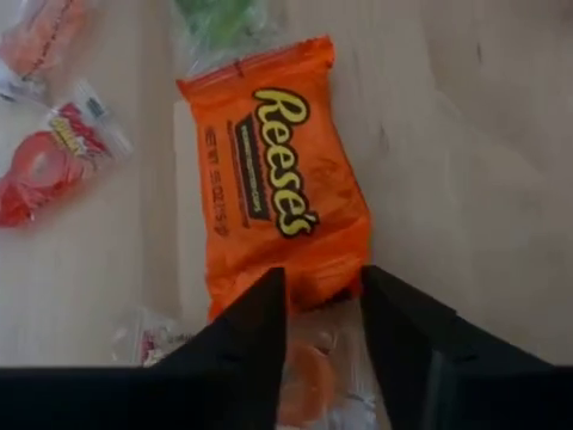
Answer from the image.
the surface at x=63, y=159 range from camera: 14.3cm
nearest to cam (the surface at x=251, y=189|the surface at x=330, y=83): the surface at x=251, y=189
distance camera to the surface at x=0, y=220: 14.2cm
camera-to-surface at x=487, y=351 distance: 6.1cm
